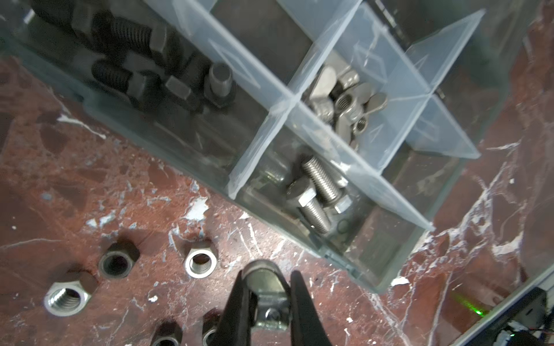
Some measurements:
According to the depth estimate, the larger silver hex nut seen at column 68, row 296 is 14.0 cm from the camera.
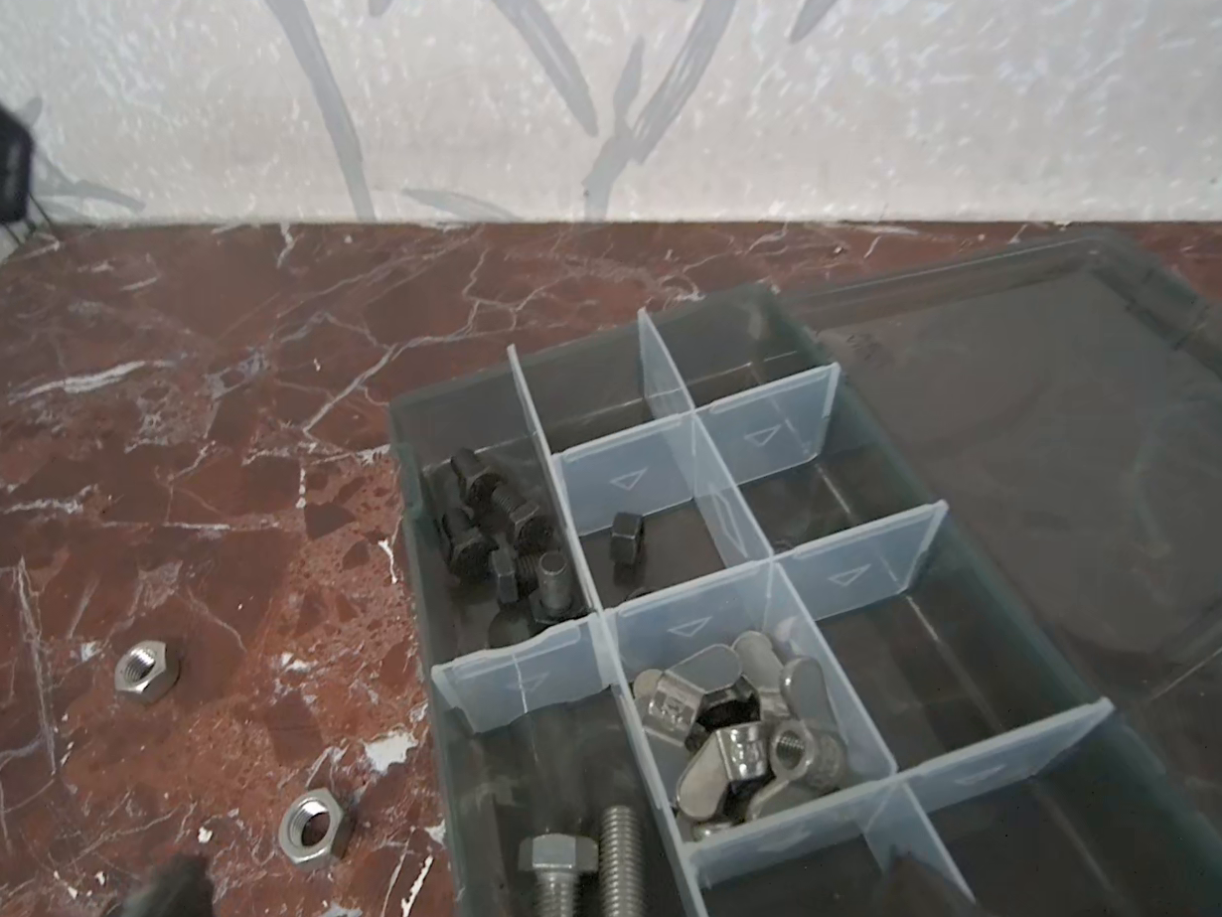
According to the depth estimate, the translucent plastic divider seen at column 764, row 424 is 29.4 cm from the camera.
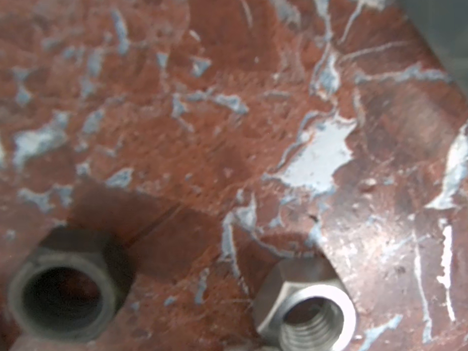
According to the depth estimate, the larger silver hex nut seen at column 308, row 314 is 9.3 cm from the camera.
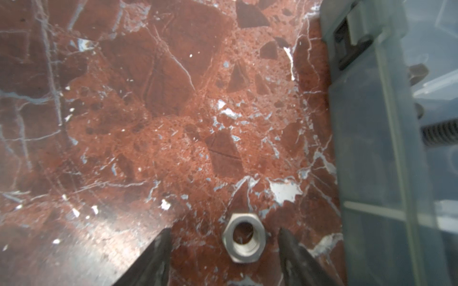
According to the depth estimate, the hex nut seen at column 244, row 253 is 9.0 cm from the camera.
